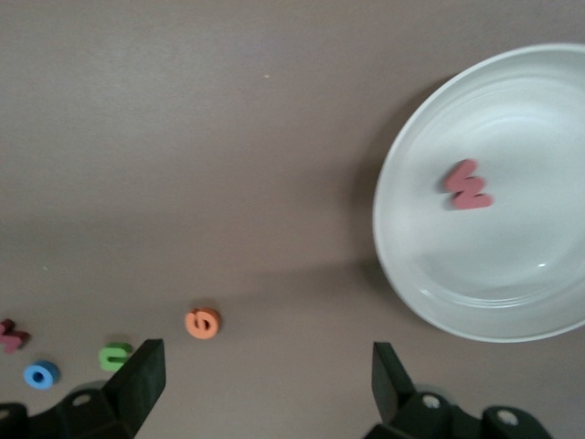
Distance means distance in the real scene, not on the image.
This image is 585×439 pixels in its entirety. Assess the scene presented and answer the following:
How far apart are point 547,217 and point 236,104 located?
0.774ft

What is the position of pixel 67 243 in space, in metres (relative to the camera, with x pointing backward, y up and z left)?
(-0.279, -0.018, 0.181)

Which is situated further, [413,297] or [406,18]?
[413,297]

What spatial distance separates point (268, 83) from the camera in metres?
0.24

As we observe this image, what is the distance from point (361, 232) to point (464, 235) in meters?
0.07

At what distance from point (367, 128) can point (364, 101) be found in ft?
0.06

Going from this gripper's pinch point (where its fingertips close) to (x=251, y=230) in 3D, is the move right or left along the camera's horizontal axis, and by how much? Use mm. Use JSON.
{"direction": "left", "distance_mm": 22}

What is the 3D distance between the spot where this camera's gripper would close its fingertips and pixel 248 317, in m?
0.13

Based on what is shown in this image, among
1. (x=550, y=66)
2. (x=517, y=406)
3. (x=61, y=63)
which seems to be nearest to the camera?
(x=550, y=66)

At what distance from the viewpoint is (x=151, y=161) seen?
0.26m

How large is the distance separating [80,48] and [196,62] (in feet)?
0.26

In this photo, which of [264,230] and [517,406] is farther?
[517,406]

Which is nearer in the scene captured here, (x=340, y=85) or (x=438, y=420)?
(x=438, y=420)

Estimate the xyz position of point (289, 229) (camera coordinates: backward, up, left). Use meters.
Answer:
(-0.267, -0.006, 0.004)

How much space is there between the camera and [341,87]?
239 millimetres

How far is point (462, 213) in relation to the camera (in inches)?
9.98

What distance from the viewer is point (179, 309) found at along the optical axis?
0.29 metres

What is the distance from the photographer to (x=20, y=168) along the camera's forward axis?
0.869 ft

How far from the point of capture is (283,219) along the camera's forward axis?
26.6 cm

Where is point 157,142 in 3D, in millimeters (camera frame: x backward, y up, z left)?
(-255, 57, 99)

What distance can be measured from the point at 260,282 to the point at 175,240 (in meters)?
0.07

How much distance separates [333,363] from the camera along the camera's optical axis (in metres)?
0.30

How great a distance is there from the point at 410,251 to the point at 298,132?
11.8 cm

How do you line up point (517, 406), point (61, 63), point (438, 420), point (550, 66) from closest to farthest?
point (438, 420), point (550, 66), point (61, 63), point (517, 406)

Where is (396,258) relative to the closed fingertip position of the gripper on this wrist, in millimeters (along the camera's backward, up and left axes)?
(-89, 33, -83)

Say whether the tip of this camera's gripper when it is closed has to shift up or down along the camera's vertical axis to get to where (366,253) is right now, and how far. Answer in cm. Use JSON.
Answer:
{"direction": "up", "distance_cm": 3.5}

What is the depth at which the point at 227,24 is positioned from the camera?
0.761 ft
